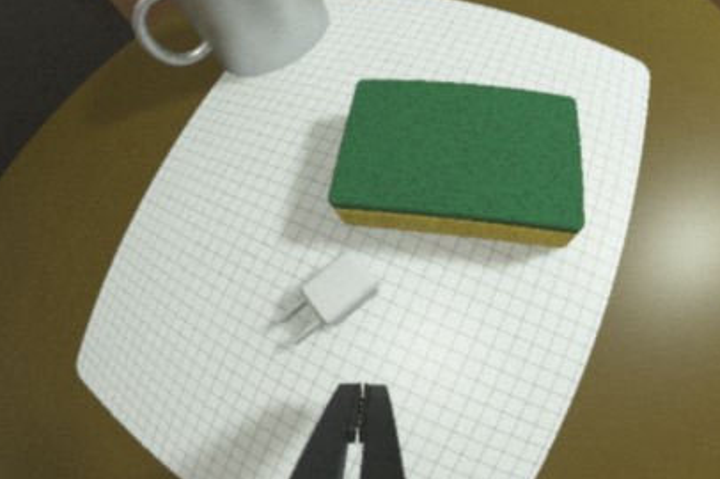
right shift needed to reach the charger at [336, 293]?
no

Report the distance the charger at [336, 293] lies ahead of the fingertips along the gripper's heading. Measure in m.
0.032

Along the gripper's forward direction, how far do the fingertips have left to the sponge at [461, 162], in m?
0.040

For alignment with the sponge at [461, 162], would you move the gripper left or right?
right

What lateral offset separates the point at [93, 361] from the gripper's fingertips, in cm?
left: 19.7

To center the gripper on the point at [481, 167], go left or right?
right

